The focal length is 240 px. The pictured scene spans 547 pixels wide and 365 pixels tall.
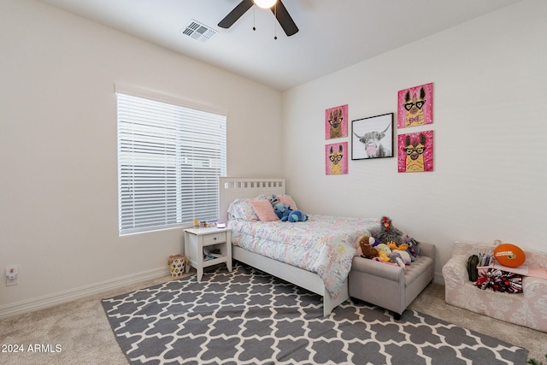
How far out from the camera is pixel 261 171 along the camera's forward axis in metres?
4.35

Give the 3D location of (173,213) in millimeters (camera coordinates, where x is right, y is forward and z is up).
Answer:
(-1354, 3291, -418)

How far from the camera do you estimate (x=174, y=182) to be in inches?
130

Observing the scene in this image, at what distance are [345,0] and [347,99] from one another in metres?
1.53

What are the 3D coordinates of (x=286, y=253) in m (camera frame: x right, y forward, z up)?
(0.14, 2.56, -0.75)

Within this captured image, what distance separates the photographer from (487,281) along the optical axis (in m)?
2.13

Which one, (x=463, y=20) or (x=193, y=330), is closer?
(x=193, y=330)

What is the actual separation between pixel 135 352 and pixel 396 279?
210 centimetres

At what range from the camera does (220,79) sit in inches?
148

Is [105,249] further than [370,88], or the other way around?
[370,88]

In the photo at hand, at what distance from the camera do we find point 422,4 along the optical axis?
238 cm

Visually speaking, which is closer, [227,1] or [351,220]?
[227,1]

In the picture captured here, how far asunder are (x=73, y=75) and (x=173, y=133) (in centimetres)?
115

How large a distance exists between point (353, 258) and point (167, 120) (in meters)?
2.84

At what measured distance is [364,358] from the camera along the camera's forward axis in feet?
5.37

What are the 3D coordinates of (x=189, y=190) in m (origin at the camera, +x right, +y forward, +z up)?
(-1.20, 3.44, -0.11)

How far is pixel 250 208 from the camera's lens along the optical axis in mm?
3438

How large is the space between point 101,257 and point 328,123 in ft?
11.7

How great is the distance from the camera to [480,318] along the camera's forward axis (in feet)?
6.84

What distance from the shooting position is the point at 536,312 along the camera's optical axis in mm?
1894

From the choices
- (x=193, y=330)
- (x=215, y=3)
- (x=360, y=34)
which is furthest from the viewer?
(x=360, y=34)

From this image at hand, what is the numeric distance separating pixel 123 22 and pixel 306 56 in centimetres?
223

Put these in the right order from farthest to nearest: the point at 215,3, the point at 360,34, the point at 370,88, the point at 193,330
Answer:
the point at 370,88
the point at 360,34
the point at 215,3
the point at 193,330
